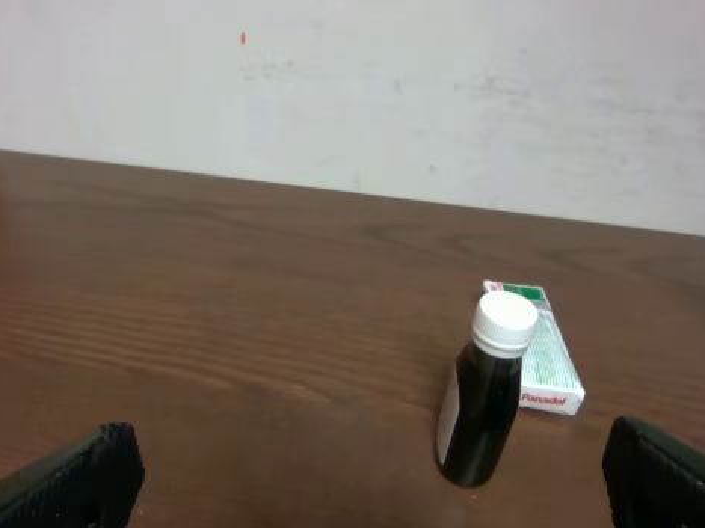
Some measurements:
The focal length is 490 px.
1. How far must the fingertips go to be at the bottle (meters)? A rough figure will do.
Around 0.17 meters.
